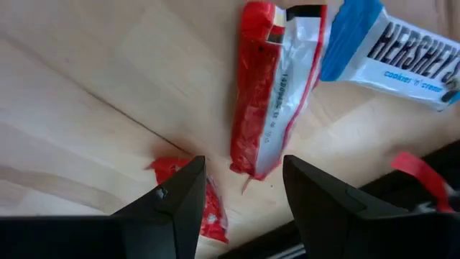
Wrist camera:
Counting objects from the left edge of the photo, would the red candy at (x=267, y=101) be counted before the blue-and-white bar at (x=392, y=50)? yes
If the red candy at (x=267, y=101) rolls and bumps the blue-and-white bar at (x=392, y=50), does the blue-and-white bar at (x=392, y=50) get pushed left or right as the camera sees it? right
